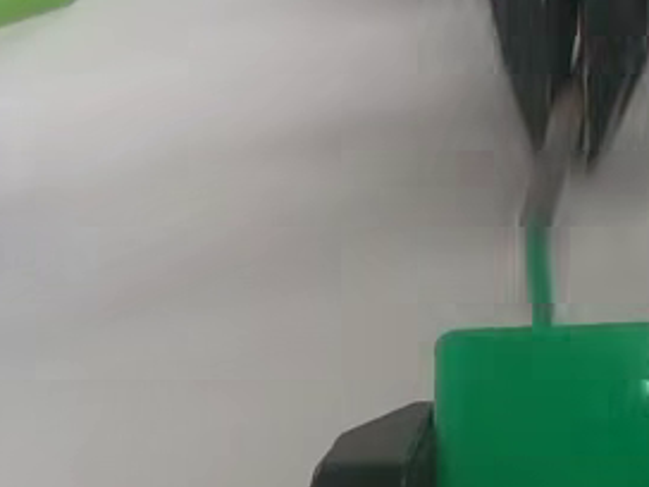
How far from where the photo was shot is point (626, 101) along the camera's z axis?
145mm

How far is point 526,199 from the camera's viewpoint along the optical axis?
5.73 inches

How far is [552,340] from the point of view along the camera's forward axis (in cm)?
9.1

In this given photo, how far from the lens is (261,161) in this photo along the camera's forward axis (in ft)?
0.583

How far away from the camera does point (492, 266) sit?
139 millimetres

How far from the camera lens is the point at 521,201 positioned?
14.6 centimetres
